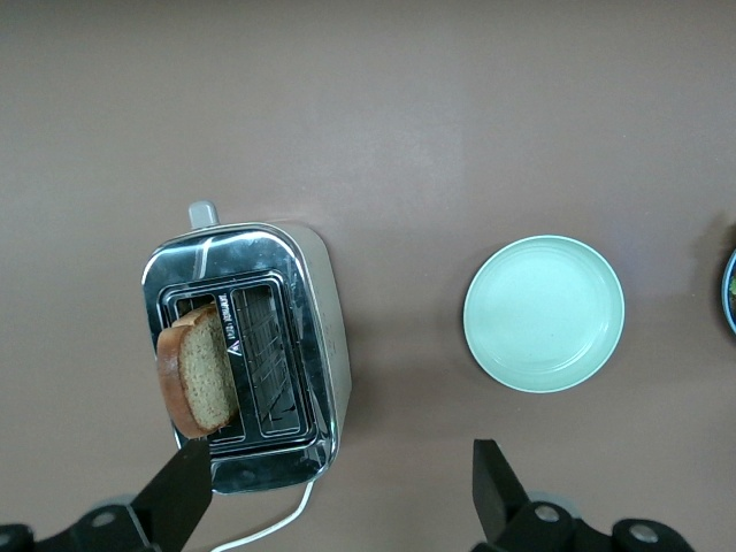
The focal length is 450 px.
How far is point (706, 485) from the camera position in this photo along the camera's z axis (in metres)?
0.592

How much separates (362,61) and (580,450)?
1.882 ft

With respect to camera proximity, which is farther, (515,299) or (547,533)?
(515,299)

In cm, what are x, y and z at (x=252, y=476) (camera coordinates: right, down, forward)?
(-11.1, 18.2, 41.2)

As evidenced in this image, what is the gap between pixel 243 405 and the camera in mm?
406

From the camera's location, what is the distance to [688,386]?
576 millimetres

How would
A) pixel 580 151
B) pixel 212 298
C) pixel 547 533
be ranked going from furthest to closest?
pixel 580 151 → pixel 212 298 → pixel 547 533

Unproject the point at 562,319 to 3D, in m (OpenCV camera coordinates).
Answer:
(0.243, 0.049, 0.564)

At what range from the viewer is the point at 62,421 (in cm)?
60.5

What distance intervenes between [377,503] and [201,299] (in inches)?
15.17

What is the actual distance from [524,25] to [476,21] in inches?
2.28

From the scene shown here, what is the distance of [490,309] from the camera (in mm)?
564

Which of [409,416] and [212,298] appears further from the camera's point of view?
[409,416]

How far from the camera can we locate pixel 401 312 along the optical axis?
575 millimetres

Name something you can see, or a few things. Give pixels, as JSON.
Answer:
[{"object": "blue plate", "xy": [729, 294]}]

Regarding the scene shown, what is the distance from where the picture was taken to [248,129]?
0.551 meters

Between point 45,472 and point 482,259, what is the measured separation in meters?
0.664

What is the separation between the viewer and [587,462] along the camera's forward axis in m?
0.593
